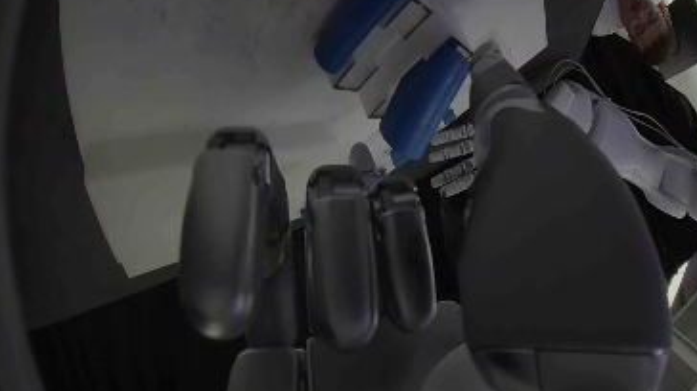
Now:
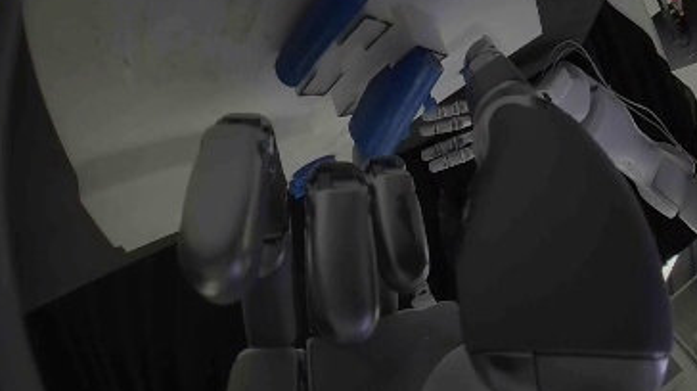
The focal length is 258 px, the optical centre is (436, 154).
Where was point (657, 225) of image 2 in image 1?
[663, 230]
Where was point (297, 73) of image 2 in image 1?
[337, 61]
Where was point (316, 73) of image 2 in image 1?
[354, 63]
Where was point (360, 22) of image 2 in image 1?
[406, 4]
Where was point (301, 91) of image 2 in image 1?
[337, 82]
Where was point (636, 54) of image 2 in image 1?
[631, 68]
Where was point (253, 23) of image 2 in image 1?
out of view
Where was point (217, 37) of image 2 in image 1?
[262, 7]
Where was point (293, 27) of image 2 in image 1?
[335, 12]
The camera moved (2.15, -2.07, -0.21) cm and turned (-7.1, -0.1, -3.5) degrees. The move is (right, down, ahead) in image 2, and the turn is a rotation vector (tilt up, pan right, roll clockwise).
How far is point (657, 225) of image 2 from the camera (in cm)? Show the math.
Match in image 1: (663, 230)
Lens distortion: too large to triangulate
Depth by eye ≈ 102.2 cm
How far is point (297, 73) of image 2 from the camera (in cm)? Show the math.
Match in image 1: (337, 61)
Lens distortion: too large to triangulate
Depth by eye ≈ 10.4 cm
